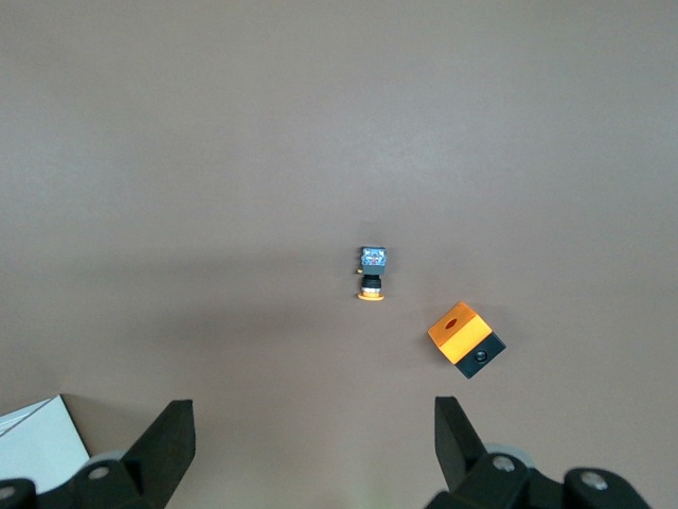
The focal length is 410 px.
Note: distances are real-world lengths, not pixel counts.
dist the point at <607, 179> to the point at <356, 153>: 37.9 centimeters
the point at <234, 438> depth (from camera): 66.0 centimeters
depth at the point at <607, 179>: 60.9 centimeters
